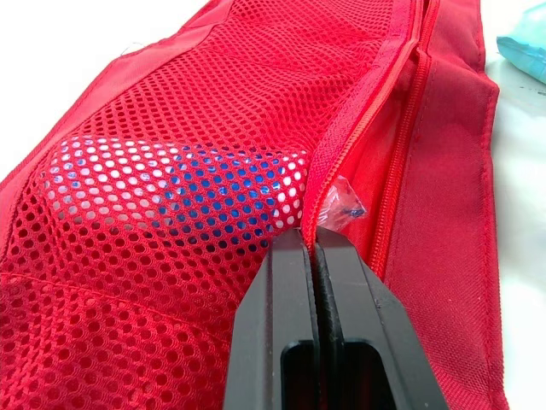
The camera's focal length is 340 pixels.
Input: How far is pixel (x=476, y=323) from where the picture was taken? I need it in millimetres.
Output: 100 mm
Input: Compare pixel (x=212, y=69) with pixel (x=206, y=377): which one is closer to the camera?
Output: Pixel (x=206, y=377)
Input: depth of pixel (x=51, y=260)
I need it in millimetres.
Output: 101 mm
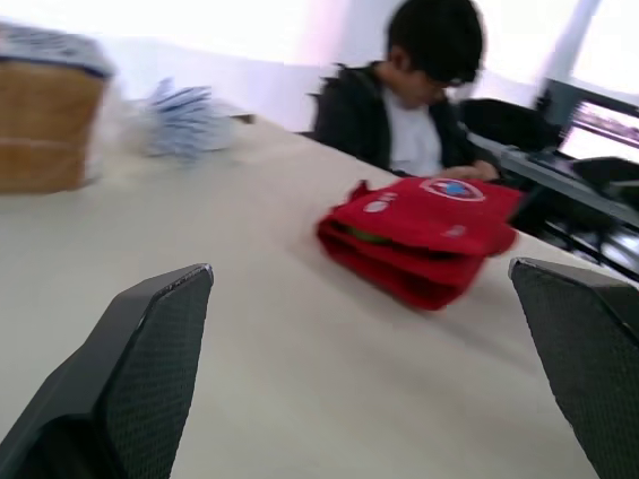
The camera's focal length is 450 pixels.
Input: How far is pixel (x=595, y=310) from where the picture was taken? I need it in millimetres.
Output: 73 mm
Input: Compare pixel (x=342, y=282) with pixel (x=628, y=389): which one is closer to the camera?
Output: Pixel (x=628, y=389)
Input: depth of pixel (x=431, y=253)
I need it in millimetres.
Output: 378 mm
